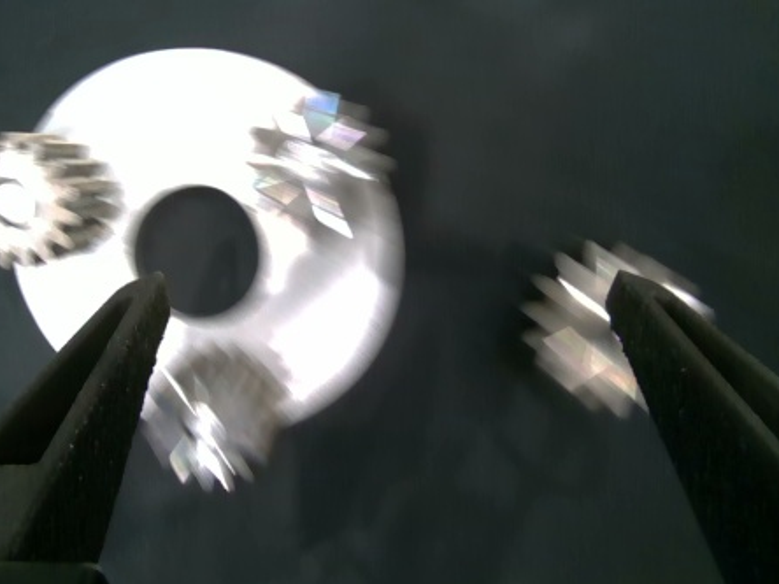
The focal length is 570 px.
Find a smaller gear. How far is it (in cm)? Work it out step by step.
Location: (34, 202)
Edges: (22, 134), (40, 261)
Size in pixels = sqrt((40 - 22)^2 + (261 - 134)^2) = 128 px
True size: about 3.9 cm
Depth = focal length * true size / size in pixels = 570 * 3.9 / 128 = 17.4 cm
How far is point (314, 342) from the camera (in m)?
0.211
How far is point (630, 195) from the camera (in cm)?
19.6
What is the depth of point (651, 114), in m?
0.189
